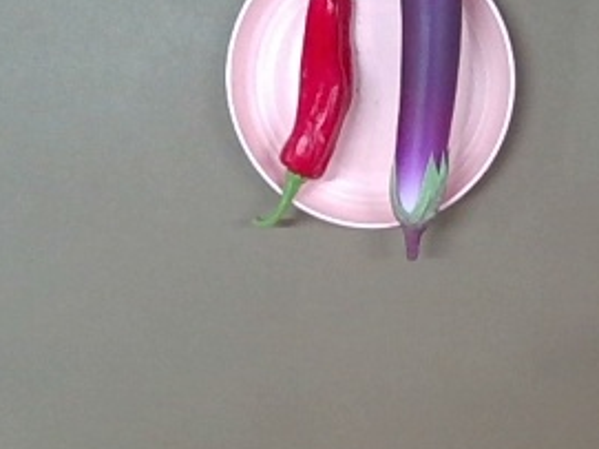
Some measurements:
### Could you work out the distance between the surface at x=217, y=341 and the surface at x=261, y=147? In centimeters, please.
~15.8 centimeters

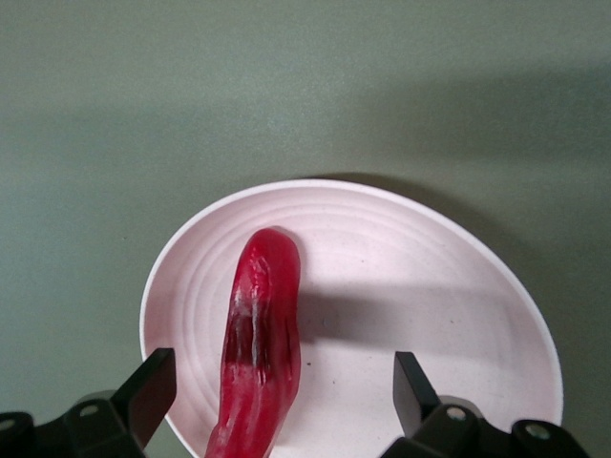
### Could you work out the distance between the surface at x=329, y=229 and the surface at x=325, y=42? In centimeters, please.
~8.0 centimeters

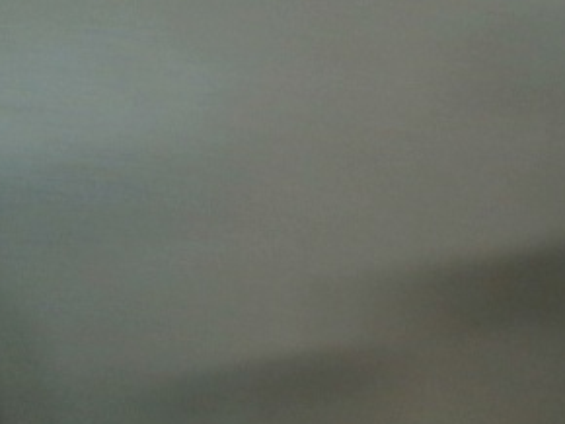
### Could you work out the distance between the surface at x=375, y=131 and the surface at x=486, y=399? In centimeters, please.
~10.6 centimeters

